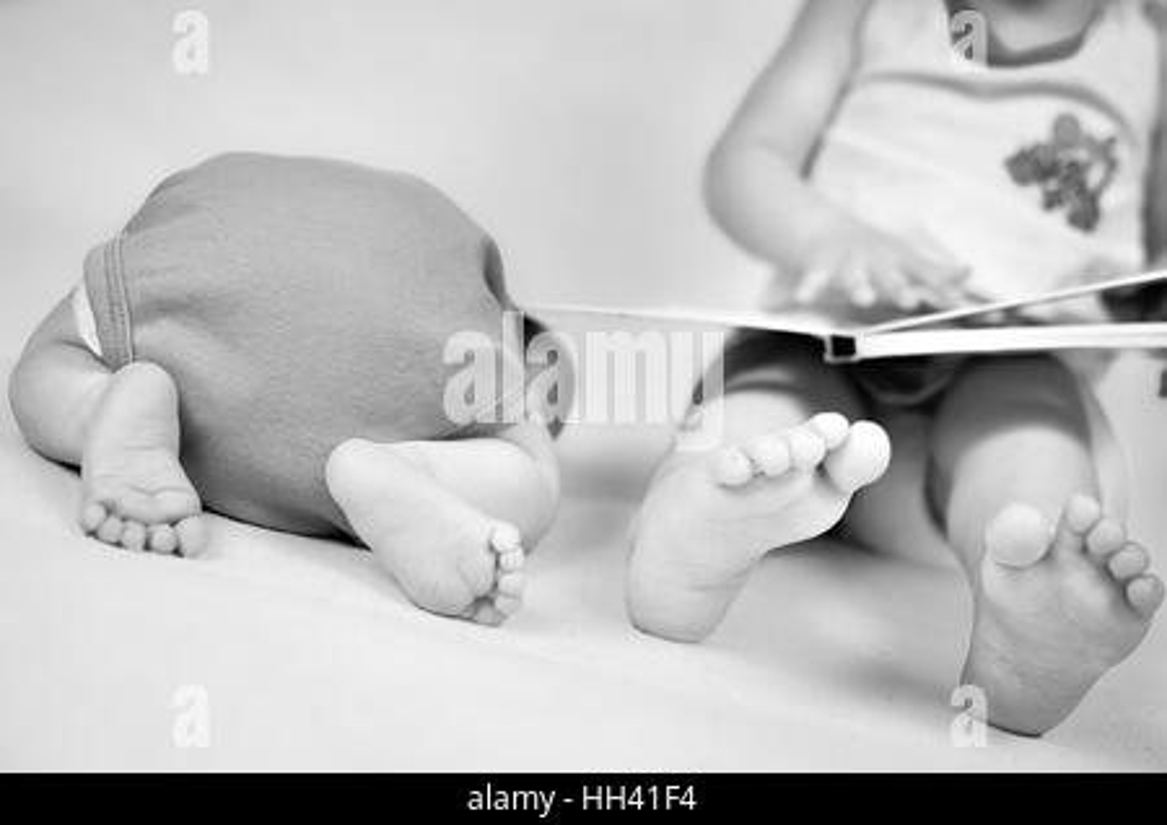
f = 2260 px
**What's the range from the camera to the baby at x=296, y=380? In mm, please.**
Approximately 1090 mm.

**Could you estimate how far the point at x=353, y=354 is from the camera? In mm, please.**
Its depth is about 1097 mm.

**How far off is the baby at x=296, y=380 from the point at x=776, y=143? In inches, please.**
Somewhere around 15.3 in.

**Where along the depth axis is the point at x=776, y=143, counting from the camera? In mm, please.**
It's roughly 1348 mm from the lens.

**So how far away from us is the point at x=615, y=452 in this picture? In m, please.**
Close to 1.355 m.

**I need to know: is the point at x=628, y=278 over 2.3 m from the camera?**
no

